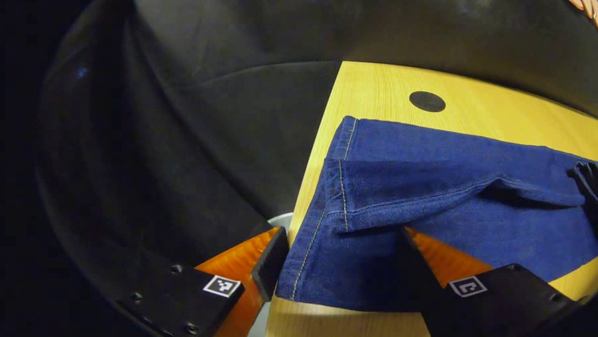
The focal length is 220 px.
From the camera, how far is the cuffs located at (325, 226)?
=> It's 154 mm away.
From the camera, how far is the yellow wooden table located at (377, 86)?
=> It's 286 mm away.
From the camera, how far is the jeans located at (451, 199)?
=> It's 134 mm away.
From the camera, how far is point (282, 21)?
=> It's 296 mm away.
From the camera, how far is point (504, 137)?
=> It's 181 mm away.
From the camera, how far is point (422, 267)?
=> It's 84 mm away.
